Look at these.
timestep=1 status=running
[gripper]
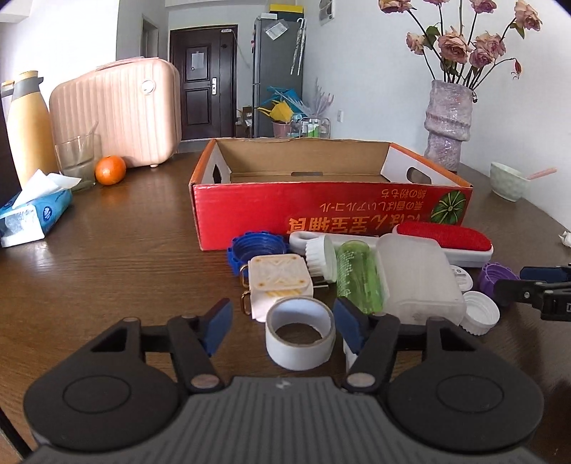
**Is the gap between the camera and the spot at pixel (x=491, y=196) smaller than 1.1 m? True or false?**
true

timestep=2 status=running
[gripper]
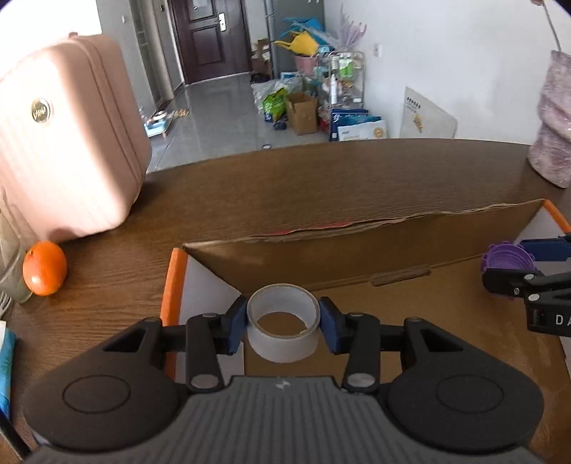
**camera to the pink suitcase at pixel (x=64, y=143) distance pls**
0.175 m

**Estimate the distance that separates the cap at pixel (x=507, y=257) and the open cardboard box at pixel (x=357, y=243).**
0.138 m

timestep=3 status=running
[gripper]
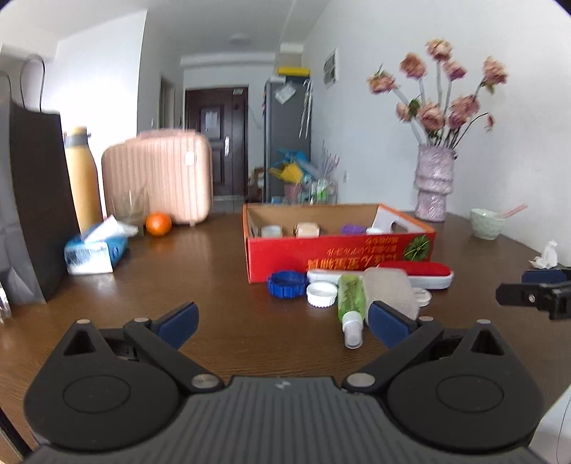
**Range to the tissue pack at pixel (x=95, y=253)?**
0.384 m

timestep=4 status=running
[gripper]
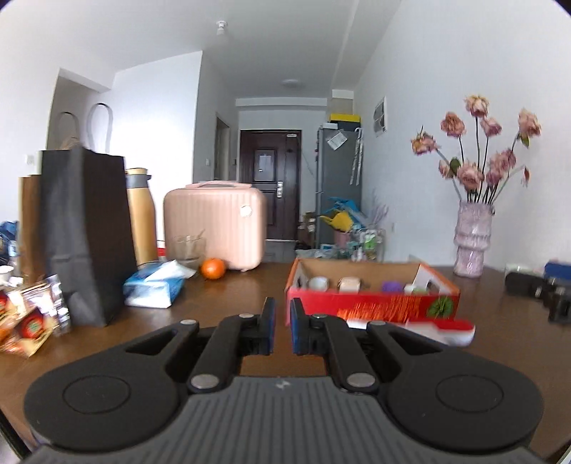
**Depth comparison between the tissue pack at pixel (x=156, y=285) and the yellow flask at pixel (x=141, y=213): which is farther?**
the yellow flask

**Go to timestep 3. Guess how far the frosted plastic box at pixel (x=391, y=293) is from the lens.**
0.293 m

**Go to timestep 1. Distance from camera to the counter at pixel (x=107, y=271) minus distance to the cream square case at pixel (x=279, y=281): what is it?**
0.042 m

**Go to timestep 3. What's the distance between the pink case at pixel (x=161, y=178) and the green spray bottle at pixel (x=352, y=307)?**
0.552 m

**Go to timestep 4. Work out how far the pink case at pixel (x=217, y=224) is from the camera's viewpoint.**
0.726 m

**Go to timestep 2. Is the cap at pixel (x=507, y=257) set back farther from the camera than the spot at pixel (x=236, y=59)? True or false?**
false

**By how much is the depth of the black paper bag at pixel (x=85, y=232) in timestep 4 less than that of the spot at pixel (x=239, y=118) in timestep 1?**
3.798 m

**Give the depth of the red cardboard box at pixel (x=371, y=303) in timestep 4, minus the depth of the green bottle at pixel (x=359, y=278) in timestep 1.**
0.242 m

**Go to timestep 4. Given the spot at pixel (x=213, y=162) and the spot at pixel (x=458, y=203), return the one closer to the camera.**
the spot at pixel (x=458, y=203)

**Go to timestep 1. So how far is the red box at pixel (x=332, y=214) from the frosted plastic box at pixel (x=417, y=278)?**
0.107 m

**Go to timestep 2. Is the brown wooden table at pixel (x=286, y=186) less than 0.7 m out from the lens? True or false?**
true

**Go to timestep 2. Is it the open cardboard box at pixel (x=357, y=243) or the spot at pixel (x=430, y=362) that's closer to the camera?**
the spot at pixel (x=430, y=362)

